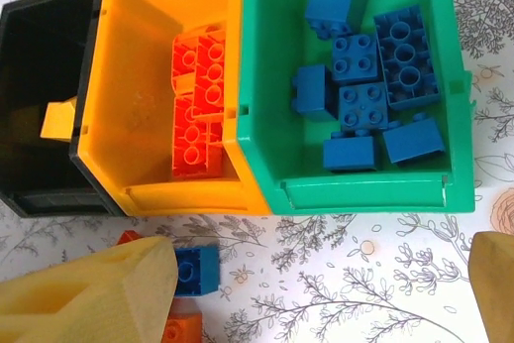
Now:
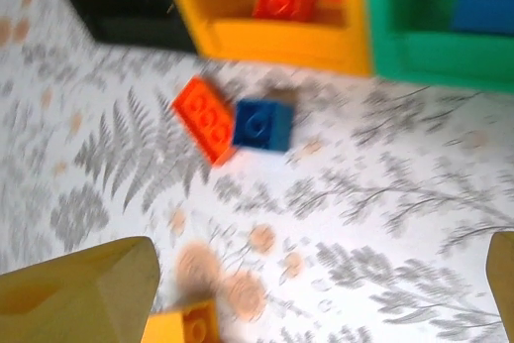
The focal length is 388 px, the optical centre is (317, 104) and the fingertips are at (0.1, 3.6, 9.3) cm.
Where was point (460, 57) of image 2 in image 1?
[333, 193]
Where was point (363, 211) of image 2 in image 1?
[293, 330]
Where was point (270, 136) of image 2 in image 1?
[200, 277]
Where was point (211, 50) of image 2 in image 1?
[133, 211]
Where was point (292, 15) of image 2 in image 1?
[205, 164]
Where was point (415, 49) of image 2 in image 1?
[298, 191]
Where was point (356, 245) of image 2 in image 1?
out of view
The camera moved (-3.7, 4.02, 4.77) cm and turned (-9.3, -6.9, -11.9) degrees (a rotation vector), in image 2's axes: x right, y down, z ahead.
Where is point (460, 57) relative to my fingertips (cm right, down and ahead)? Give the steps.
Same point in image 1: (333, 193)
Lens distortion: small
Corrected for the turn = (333, 193) rotated by (9.3, 6.9, 11.9) degrees = (367, 136)
Disparity in x = 367 − 460 = -93 px
Pixels from centre = 367 − 317 = 50 px
Depth = (focal length × move right − pixels from centre × move ahead) / disparity = (388 × (-3.7) − 50 × 4.77) / (-93) = (-1435.6 − 238.5) / (-93) = -1674.1 / (-93) = 18.0 cm
Right of the camera = (x − centre x) × depth / focal length = (460 − 317) × 18.0 / 388 = 6.6 cm
Down from the camera = (y − centre y) × depth / focal length = (57 − 104) × 18.0 / 388 = -2.2 cm
Offset = (right, down, depth) − fingertips = (6.6, -2.2, 18.0) − (0.1, 3.6, 9.3) = (6.5, -5.8, 8.7) cm
Between the fingers? no
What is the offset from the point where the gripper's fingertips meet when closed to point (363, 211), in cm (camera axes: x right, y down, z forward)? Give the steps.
Same point in image 1: (293, 330)
Lens distortion: small
Corrected for the turn = (293, 330) rotated by (9.3, 6.9, 11.9) degrees = (303, 247)
Disparity in x = 303 − 363 = -60 px
Pixels from centre = 303 − 317 = -14 px
Depth = (focal length × move right − pixels from centre × move ahead) / disparity = (388 × (-3.7) − (-14) × 4.77) / (-60) = (-1435.6 − (-66.78)) / (-60) = -1368.82 / (-60) = 22.8 cm
Right of the camera = (x − centre x) × depth / focal length = (363 − 317) × 22.8 / 388 = 2.7 cm
Down from the camera = (y − centre y) × depth / focal length = (211 − 104) × 22.8 / 388 = 6.3 cm
Offset = (right, down, depth) − fingertips = (2.7, 6.3, 22.8) − (0.1, 3.6, 9.3) = (2.6, 2.7, 13.5) cm
Between the fingers? no
